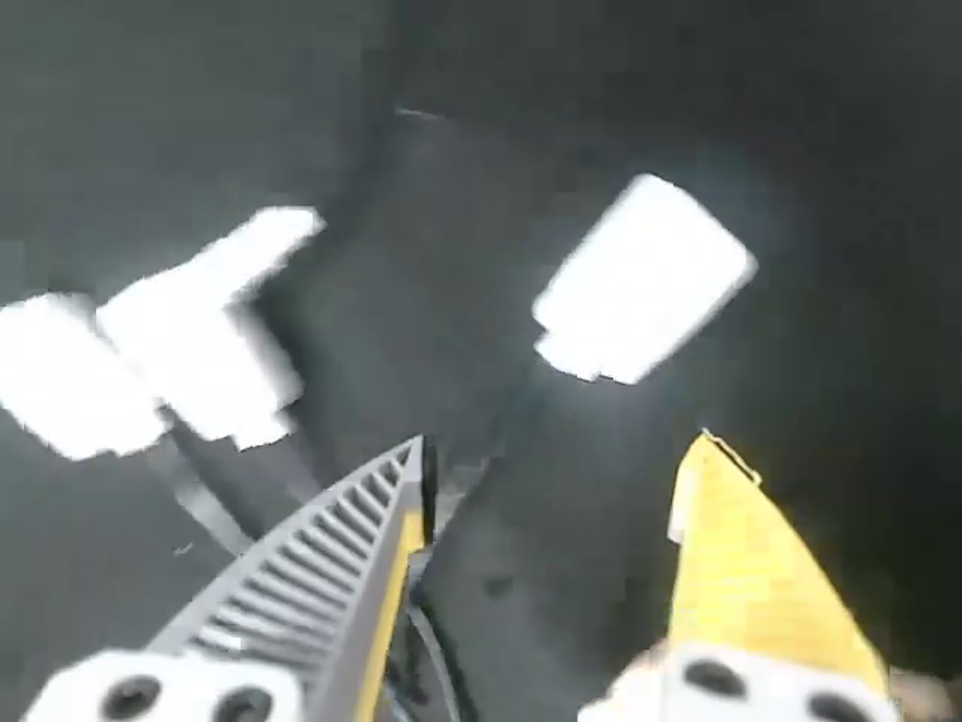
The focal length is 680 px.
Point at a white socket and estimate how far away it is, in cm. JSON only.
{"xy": [645, 277], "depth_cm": 19.4}
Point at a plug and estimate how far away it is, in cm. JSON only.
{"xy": [197, 339], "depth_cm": 19.9}
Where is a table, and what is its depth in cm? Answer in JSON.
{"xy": [842, 181], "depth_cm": 19.0}
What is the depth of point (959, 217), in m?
0.19
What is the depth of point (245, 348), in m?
0.20
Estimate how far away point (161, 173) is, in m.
0.22
